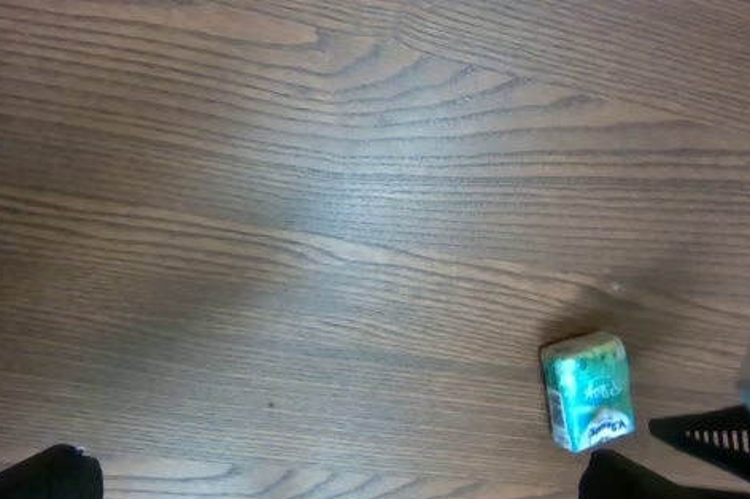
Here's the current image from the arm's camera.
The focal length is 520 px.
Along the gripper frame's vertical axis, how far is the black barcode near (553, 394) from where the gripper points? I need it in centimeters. The TCP, moving up or down in the gripper frame to center on the black barcode near (553, 394), needs to go 15.6cm down.
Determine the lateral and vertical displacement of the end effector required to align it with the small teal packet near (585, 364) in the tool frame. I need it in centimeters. It's 16.9cm right and 12.7cm down in the gripper's frame.
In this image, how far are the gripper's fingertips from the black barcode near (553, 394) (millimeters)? 313mm from the fingertips.
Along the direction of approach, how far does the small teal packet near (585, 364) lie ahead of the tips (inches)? About 8.6in, forward only.
